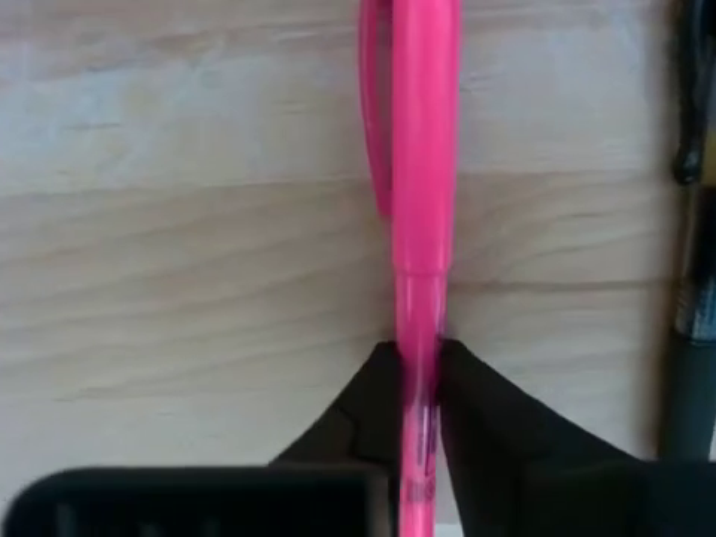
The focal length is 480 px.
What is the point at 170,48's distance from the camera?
7.6 centimetres

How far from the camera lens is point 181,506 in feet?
0.119

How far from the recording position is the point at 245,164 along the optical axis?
7.9 centimetres

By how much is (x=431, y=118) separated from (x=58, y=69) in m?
0.060

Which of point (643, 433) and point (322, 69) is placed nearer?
point (322, 69)

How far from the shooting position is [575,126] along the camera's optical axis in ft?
0.238

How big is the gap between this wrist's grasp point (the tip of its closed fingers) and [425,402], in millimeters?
21

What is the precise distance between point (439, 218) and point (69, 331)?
7.4 cm

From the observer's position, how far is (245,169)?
0.259 feet

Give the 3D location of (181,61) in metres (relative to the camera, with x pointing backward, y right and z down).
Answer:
(-0.076, -0.028, -0.032)

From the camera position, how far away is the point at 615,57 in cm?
7.1

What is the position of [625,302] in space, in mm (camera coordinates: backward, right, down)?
(-84, 47, 6)

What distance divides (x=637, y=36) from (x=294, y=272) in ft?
0.212

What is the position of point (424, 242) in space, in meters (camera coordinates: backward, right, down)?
(-0.080, 0.011, -0.004)

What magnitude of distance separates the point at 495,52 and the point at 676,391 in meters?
0.069

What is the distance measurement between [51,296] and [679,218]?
4.52 inches

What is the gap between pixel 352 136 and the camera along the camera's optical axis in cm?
7.6

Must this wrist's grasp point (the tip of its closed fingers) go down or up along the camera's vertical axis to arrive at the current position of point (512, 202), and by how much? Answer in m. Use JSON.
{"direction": "up", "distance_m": 0.031}

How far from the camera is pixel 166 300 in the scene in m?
0.091

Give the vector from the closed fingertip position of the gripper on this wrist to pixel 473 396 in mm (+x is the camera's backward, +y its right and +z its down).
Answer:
(31, 6, 0)

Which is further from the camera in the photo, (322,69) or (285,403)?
(285,403)

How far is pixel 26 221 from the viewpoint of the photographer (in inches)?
3.46

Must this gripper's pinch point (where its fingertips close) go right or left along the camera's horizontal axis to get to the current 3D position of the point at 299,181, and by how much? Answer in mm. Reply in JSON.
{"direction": "left", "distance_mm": 22}
